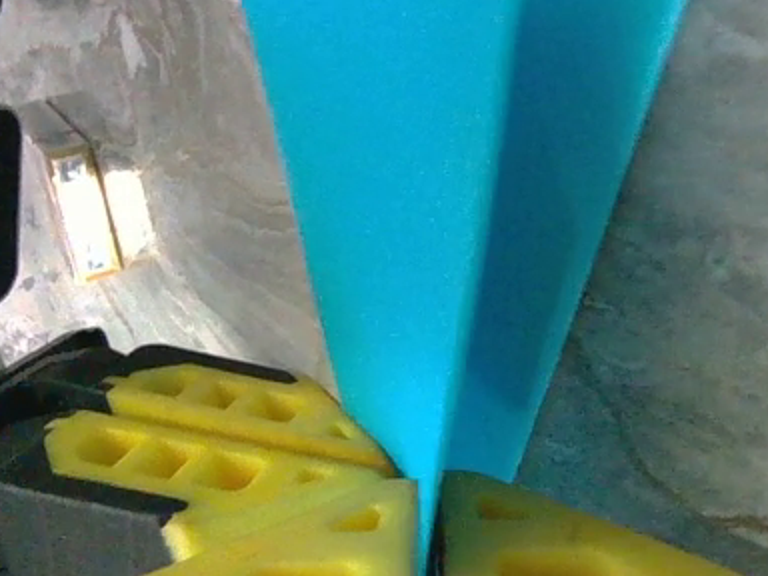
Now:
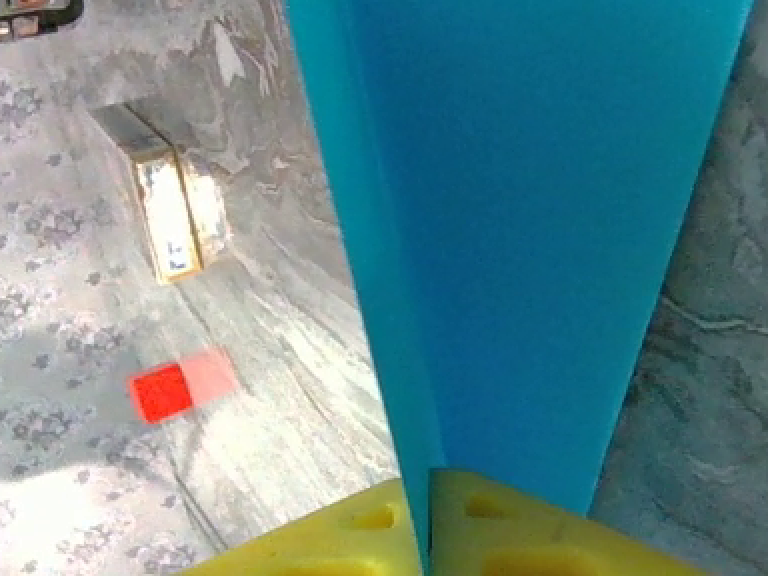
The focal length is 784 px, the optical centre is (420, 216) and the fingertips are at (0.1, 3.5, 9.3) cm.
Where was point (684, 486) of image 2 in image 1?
[541, 469]
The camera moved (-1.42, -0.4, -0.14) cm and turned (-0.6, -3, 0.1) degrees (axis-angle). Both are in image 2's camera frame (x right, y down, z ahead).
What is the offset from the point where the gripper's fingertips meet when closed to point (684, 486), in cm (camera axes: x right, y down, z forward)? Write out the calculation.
Match in image 1: (541, 469)
Lens distortion: small
Corrected for the turn = (541, 469) rotated by (0.6, 3, -0.1) degrees = (583, 462)
Disparity in x = 583 - 684 = -101 px
Pixels from centre = 583 - 420 = 163 px
Depth = (focal length * move right - pixels from centre * move ahead) / disparity = (784 * (-1.42) - 163 * (-0.14)) / (-101) = (-1113.28 - (-22.82)) / (-101) = -1090.46 / (-101) = 10.8 cm
Right of the camera = (x - centre x) * depth / focal length = (684 - 420) * 10.8 / 784 = 3.6 cm
Down from the camera = (y - centre y) * depth / focal length = (486 - 216) * 10.8 / 784 = 3.7 cm
Offset = (right, down, depth) - fingertips = (3.6, 3.7, 10.8) - (0.1, 3.5, 9.3) = (3.5, 0.2, 1.5) cm
Would closing now pinch that exact spot? maybe
